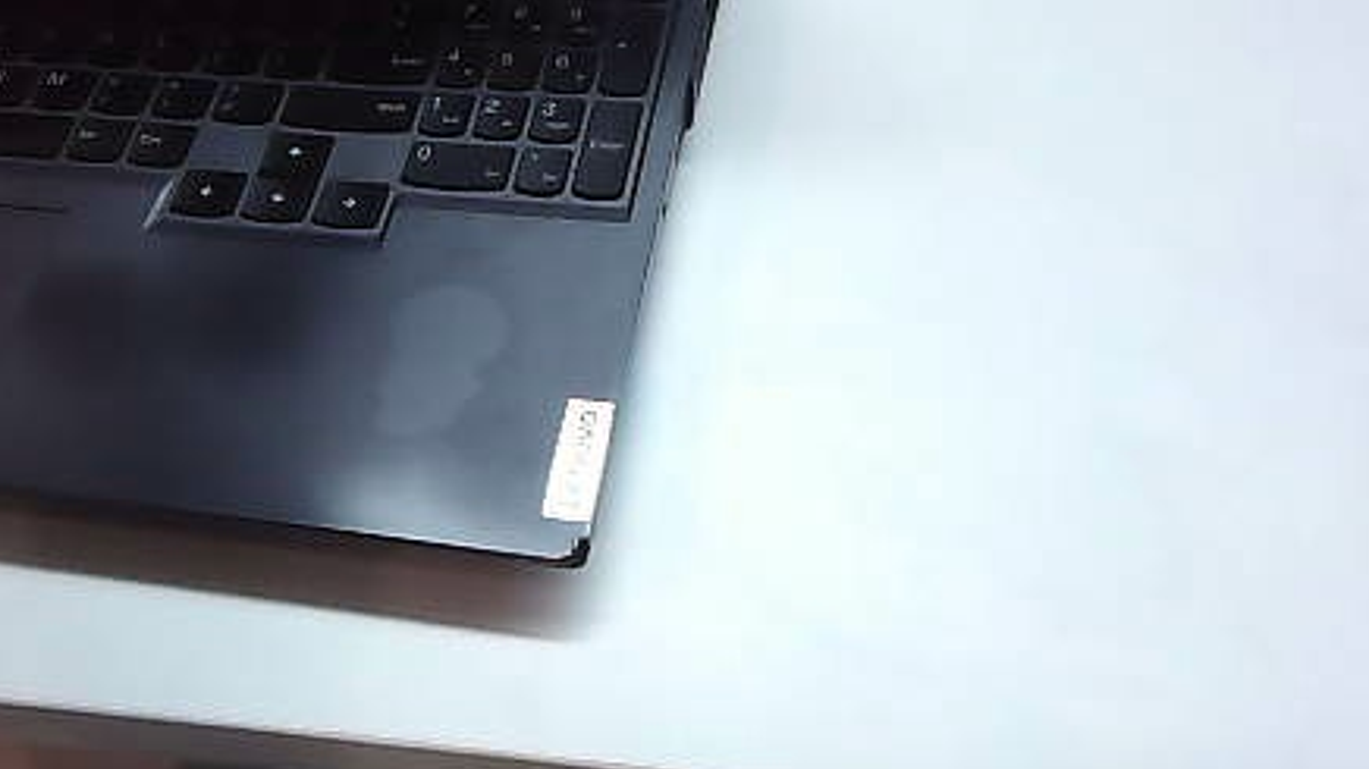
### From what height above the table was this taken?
11.5in

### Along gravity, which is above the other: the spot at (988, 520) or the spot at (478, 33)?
the spot at (478, 33)

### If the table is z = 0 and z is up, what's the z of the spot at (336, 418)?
0.8in

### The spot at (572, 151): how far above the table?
0.8in

